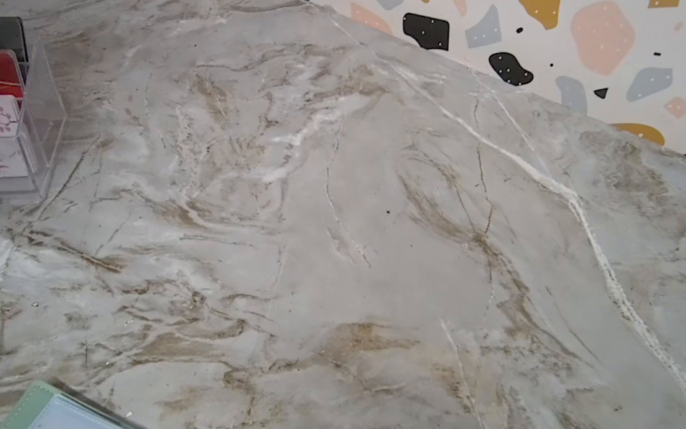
The depth of the point at (421, 65) is 515 millimeters.
Judging by eye, the point at (137, 100) is 451 millimeters from the camera.
The z-distance from the camera to the point at (263, 77) is 485 millimeters.
Looking at the point at (435, 131) and the point at (174, 243), the camera sits closer to the point at (174, 243).
The point at (685, 317) is at a depth of 339 millimeters.
The estimated depth of the point at (121, 247) from the camera is 350 millimeters.
